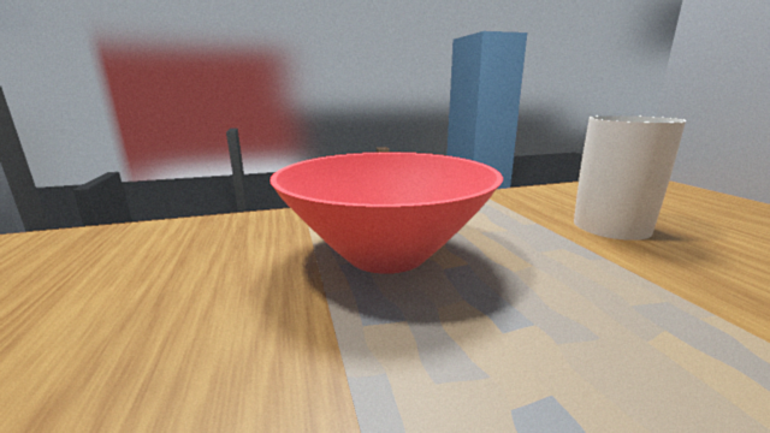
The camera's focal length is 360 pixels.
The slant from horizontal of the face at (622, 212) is 88°.
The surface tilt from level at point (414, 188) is 53°.
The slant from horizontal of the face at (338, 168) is 59°.
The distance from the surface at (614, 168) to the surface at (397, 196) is 8 inches.
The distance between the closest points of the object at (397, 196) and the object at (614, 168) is 5 inches.
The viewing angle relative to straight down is 70°.
